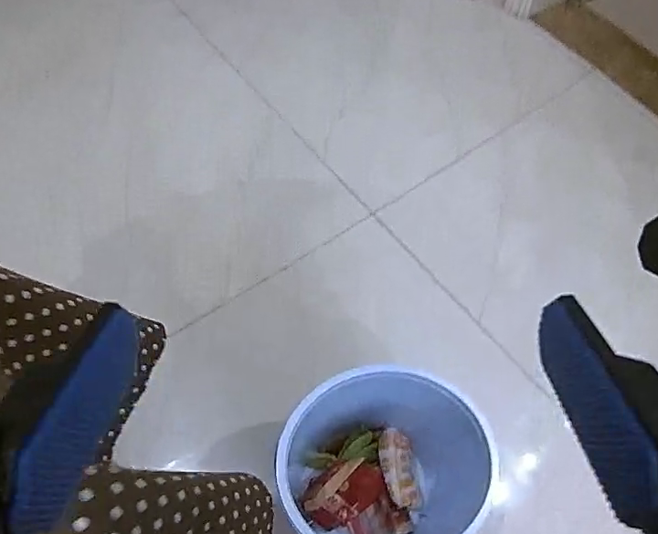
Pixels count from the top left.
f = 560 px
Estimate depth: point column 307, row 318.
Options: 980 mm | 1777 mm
980 mm
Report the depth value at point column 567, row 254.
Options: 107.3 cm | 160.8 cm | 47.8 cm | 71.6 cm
107.3 cm
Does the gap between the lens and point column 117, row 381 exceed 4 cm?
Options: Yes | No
Yes
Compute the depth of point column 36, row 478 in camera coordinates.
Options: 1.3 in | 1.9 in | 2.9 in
2.9 in
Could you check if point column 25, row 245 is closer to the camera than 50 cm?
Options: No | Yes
No
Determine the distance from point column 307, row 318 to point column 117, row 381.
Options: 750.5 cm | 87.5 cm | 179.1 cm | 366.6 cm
87.5 cm
